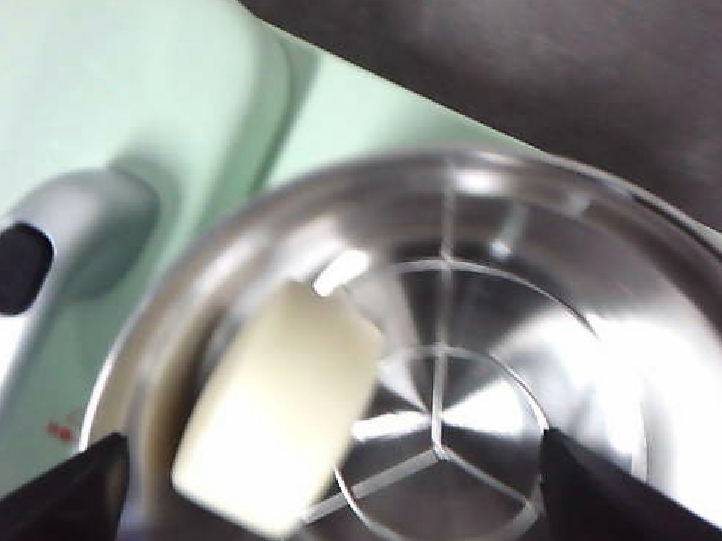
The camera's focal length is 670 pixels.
[INFO] front-most of the smooth pale-cream bun at (277,410), the steel pot at (501,384): The smooth pale-cream bun
[INFO] lens-to-spot at pixel (718,489) distance: 5.7 in
[INFO] depth of the spot at pixel (634,196): 4.9 in
[INFO] dist the smooth pale-cream bun at (277,410) to the spot at pixel (674,76): 8.0 in
[INFO] the spot at pixel (41,393) depth: 7.5 in
[INFO] the spot at pixel (582,419)/the spot at pixel (138,384) closer to camera: The spot at pixel (138,384)
